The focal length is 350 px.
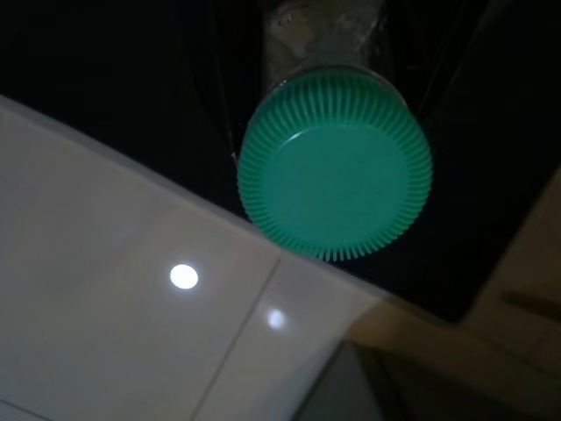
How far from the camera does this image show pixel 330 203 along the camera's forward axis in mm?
67

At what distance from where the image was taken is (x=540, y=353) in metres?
0.789

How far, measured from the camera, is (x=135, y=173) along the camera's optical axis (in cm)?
58.2

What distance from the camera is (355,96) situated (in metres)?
0.061

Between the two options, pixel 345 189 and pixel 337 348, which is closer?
pixel 345 189

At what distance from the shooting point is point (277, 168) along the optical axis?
2.53 inches

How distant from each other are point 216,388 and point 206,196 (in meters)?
0.381

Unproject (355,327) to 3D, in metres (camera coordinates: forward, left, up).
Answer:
(0.680, -0.144, -0.216)

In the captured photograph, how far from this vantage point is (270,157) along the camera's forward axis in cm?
6.4

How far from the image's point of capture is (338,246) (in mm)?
73

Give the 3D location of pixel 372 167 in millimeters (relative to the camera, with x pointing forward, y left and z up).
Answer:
(63, -16, 9)

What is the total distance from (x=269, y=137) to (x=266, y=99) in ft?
0.033

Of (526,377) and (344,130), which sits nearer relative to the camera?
(344,130)

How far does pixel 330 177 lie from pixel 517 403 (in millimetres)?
1011

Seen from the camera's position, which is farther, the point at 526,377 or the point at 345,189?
the point at 526,377

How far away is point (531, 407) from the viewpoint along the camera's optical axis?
0.805 meters

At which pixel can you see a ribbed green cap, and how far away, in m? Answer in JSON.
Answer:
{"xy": [336, 167], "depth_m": 0.063}

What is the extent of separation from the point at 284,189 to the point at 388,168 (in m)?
0.020
